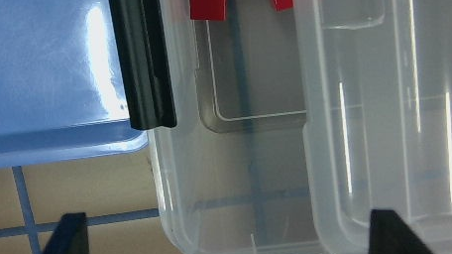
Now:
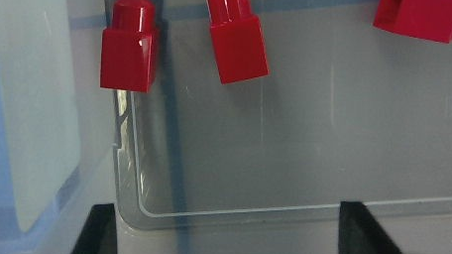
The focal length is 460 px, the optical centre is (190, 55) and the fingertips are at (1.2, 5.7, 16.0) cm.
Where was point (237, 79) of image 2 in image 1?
[288, 5]
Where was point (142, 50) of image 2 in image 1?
out of view
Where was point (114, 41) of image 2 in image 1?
out of view
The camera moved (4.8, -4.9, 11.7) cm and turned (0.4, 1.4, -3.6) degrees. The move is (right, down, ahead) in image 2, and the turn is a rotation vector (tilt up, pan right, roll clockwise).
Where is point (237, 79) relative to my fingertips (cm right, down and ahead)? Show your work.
In image 1: (288, 5)
Lens distortion: small
With the camera's turn undone = (288, 5) rotated by (-0.4, -1.4, 3.6) degrees = (279, 14)
Shift in y = 14 − 79 = -65 px
Pixels from centre = 14 − 55 = -41 px
Depth = (focal length × move down − pixels from centre × move ahead) / shift = (460 × (-4.9) − (-41) × 11.7) / (-65) = (-2254 − (-479.7)) / (-65) = -1774.3 / (-65) = 27.3 cm
Right of the camera = (x − centre x) × depth / focal length = (237 − 190) × 27.3 / 460 = 2.8 cm
Down from the camera = (y − centre y) × depth / focal length = (79 − 55) × 27.3 / 460 = 1.4 cm
From the fingertips = (right, down, depth) − fingertips = (2.8, 1.4, 27.3) − (1.2, 5.7, 16.0) = (1.6, -4.3, 11.3) cm
Between the fingers? no
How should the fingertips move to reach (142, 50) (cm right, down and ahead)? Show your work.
In image 1: out of view, so can't triangulate
Estimated depth ≈ 27.9 cm
Right of the camera = (x − centre x) × depth / focal length = (142 − 190) × 27.9 / 460 = -2.9 cm
Down from the camera = (y − centre y) × depth / focal length = (50 − 55) × 27.9 / 460 = -0.3 cm
From the fingertips = (right, down, depth) − fingertips = (-2.9, -0.3, 27.9) − (1.2, 5.7, 16.0) = (-4.1, -6.0, 11.9) cm
Between the fingers? no
